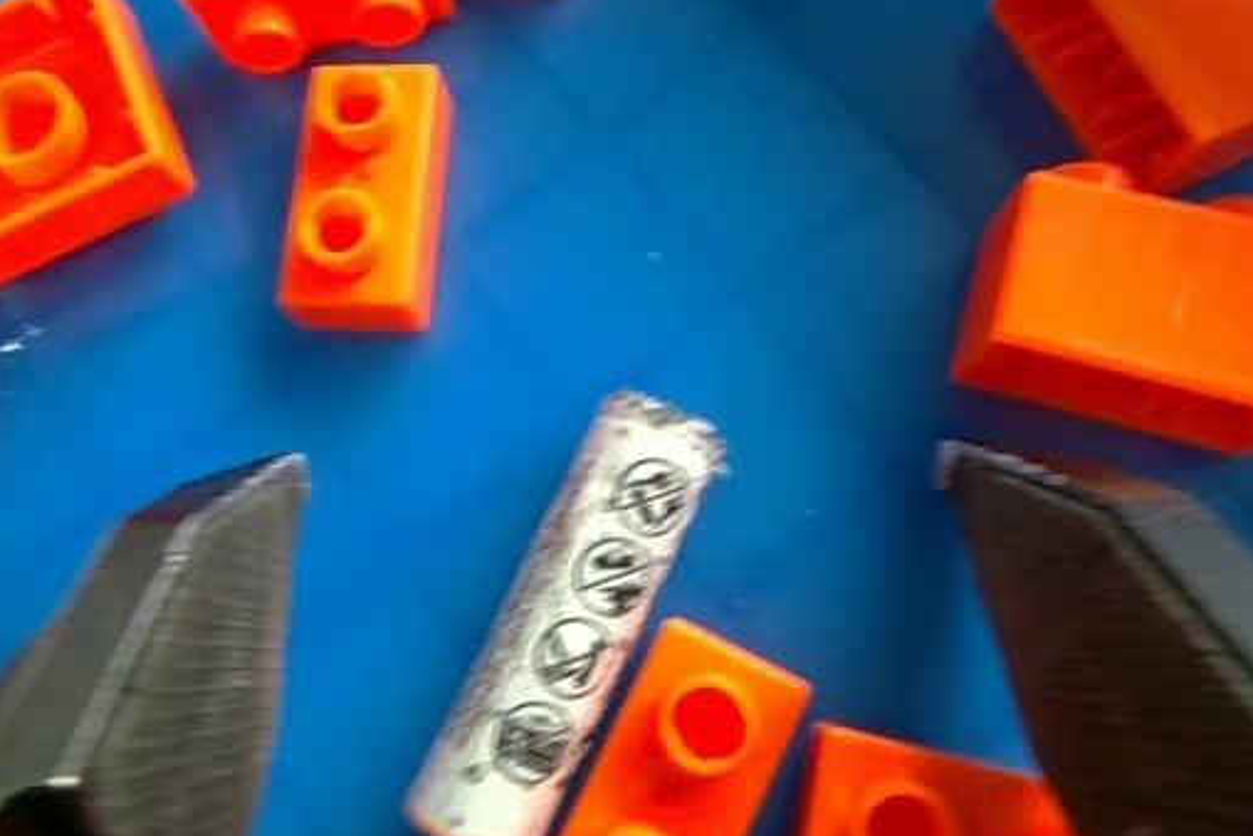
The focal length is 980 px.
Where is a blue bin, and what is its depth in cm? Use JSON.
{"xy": [737, 152], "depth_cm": 12.5}
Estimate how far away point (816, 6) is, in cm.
12.9
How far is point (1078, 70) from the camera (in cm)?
11.3
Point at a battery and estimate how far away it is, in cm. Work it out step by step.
Location: (507, 750)
Edges: (506, 601), (626, 659)
Apparent size = √((626 - 506)² + (659 - 601)²) = 133 px
Physical size ≈ 1.4 cm
Depth = focal length · physical size / apparent size = 980 · 1.4 / 133 = 10.3 cm
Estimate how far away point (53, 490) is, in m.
0.126
